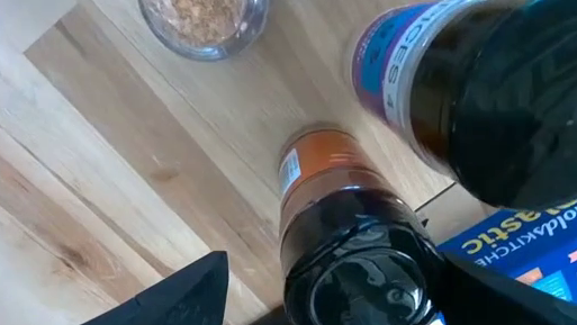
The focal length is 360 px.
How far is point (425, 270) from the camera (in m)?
0.10
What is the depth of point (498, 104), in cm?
7.0
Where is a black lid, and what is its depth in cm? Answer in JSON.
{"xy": [550, 125], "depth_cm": 7.1}
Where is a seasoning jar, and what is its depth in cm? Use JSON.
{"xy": [205, 28], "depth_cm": 10.7}
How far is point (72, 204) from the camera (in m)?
0.24
